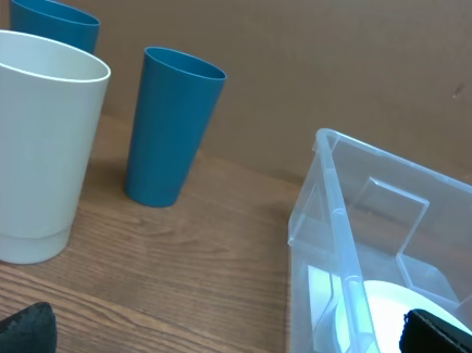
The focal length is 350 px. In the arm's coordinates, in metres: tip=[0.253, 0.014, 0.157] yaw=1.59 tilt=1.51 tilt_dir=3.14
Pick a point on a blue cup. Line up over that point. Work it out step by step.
Blue cup: at (181, 86)
Going straight down, the gripper lands: below the picture
Error right in the picture ≈ -0.046 m
Error up in the picture ≈ 0.282 m
Picture right, in the arm's axes = (cos(yaw), sin(yaw)) = (cos(1.59), sin(1.59)) = (-0.019, 1.000)
Picture up, in the arm's axes = (-sin(yaw), cos(yaw)) = (-1.000, -0.019)
Move = error right · picture right + error up · picture up = -0.046 · (-0.019, 1.000) + 0.282 · (-1.000, -0.019) = (-0.281, -0.051) m
Target = tip + move = (0.253, 0.014) + (-0.281, -0.051) = (-0.028, -0.037) m
Length of the move = √((-0.281)² + (-0.051)²) = 0.286 m
Lined up before the move (within 0.02 m)? 0.286 ≥ 0.02, so no
